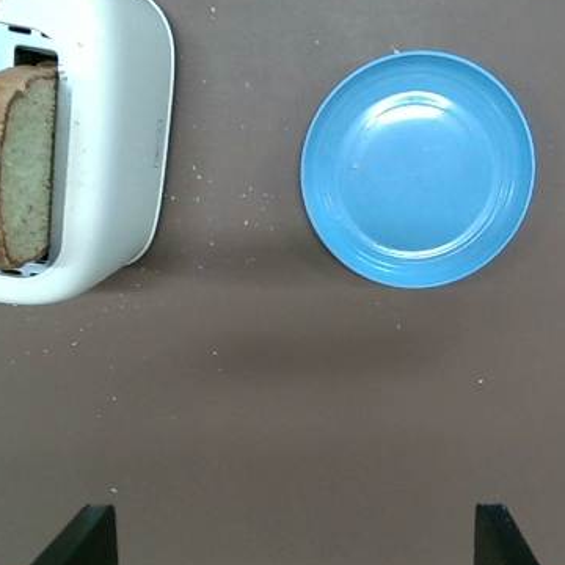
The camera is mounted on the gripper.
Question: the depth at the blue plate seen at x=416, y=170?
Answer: 532 millimeters.

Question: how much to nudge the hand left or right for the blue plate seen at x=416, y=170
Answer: 80 millimeters right.

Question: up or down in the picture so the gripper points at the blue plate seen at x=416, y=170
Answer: Up.

